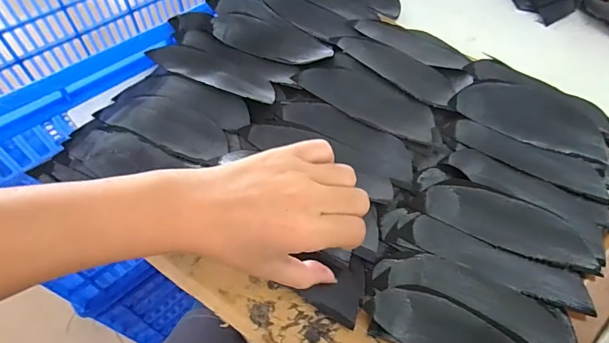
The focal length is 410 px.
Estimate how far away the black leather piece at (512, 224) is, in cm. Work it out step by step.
Opposite edges: (422, 199), (598, 260)
True span ~ 14.7 cm
Span in pixels = sqrt((598 - 422)**2 + (260 - 199)**2) = 186 px
Depth = focal length * true span / span in pixels = 410 * 14.7 / 186 = 32.4 cm
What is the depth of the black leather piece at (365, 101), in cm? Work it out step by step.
Opposite edges: (300, 73), (432, 139)
True span ~ 14.0 cm
Span in pixels = sqrt((432 - 300)**2 + (139 - 73)**2) = 148 px
Depth = focal length * true span / span in pixels = 410 * 14.0 / 148 = 38.8 cm
